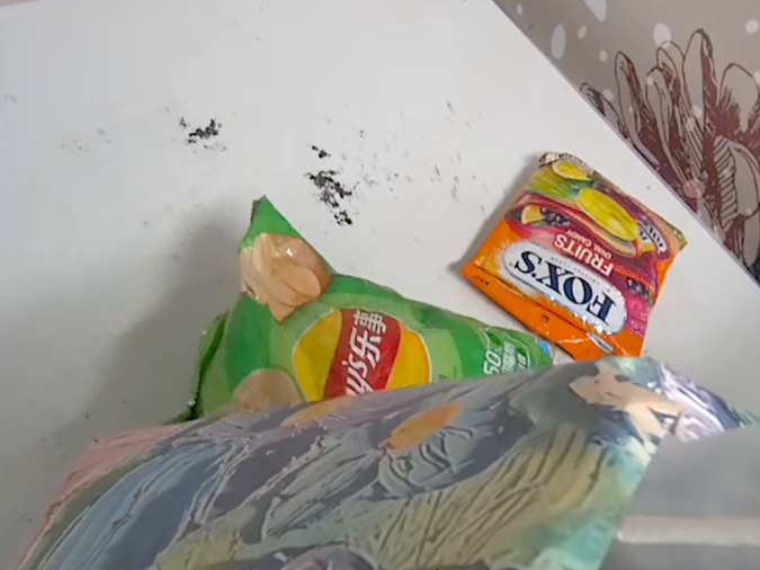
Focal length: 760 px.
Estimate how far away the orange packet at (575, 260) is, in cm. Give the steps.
True span ≈ 12.4 cm
Edge pixels: (506, 211), (649, 313)
Apparent span = √((649 − 506)² + (313 − 211)²) = 176 px
Depth = focal length × true span ÷ apparent span = 760 × 12.4 ÷ 176 = 53.5 cm
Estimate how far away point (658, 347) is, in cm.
56.7
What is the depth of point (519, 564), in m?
0.106
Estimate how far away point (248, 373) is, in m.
0.361
